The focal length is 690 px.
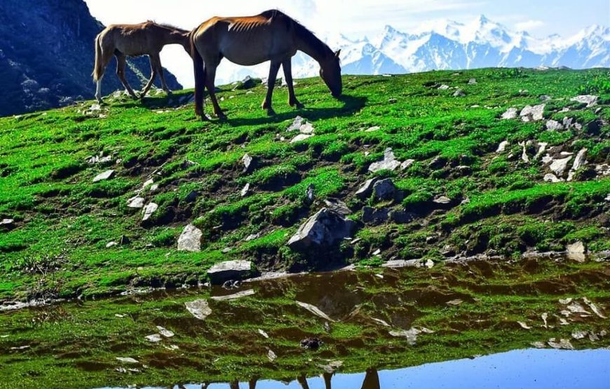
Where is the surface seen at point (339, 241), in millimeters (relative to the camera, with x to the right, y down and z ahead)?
(984, 1331, 19672)

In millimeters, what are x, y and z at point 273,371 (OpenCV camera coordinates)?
(-551, 3122, 12266)

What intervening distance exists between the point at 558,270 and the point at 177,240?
11.4 metres

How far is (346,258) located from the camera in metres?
19.2

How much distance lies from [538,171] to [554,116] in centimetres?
296

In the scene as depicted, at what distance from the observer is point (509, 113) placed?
24.2 m

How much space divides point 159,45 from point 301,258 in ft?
73.9

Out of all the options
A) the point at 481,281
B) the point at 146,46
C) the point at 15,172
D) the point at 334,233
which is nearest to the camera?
the point at 481,281

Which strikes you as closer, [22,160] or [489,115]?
[489,115]

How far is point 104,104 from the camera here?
39250 millimetres

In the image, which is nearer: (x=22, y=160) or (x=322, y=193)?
(x=322, y=193)

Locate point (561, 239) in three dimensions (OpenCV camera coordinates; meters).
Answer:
(6.65, 1.16, 17.97)

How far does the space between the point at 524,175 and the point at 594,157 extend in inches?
79.9

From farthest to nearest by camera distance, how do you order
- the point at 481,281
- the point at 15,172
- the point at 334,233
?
the point at 15,172 → the point at 334,233 → the point at 481,281

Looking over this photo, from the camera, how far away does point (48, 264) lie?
69.0ft

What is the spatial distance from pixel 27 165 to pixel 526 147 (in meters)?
20.6

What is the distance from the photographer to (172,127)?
3041 centimetres

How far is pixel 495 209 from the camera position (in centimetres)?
1948

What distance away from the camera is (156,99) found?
3803 centimetres

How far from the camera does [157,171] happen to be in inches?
1031

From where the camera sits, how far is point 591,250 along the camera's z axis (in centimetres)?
1727

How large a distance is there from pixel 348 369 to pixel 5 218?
17.2 meters
